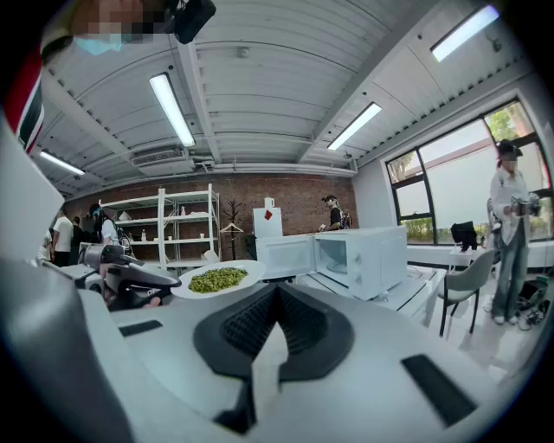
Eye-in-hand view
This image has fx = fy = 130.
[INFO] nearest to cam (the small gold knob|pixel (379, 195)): No small gold knob in this image.
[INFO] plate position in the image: (247, 275)
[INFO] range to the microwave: 0.35 meters.
